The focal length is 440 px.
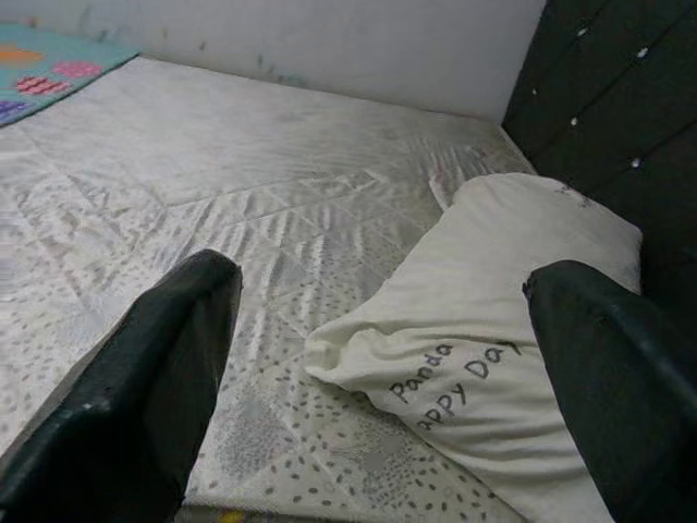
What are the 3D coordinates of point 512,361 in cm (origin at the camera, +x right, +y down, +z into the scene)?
(17.5, 10.9, 46.8)

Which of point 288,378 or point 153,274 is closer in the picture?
point 288,378

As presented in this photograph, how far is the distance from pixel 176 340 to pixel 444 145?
1.364m

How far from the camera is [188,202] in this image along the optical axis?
84.1cm

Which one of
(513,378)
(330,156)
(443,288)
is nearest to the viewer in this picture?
(513,378)

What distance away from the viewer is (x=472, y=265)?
0.571 meters

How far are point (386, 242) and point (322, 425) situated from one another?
1.379 feet

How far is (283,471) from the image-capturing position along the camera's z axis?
46.4cm

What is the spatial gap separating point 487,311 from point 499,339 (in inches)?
1.47

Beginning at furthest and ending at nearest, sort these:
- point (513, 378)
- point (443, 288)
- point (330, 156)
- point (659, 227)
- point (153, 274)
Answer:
point (330, 156)
point (659, 227)
point (153, 274)
point (443, 288)
point (513, 378)

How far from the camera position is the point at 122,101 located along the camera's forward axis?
1.179 m

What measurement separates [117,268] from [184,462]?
66.9 centimetres

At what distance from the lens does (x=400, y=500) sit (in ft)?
1.518

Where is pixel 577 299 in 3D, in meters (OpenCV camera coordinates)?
(0.044, 0.008, 0.084)

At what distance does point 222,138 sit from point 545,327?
110.7 centimetres

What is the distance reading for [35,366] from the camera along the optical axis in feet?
1.678

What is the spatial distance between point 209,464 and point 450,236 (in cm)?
43.0

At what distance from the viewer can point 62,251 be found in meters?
0.676

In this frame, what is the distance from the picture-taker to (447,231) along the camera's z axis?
2.224 ft

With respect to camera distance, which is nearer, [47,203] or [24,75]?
[47,203]

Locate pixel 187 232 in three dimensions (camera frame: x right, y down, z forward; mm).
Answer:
(-274, -44, 764)

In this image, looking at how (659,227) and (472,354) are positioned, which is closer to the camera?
(472,354)

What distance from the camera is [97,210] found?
2.541 feet
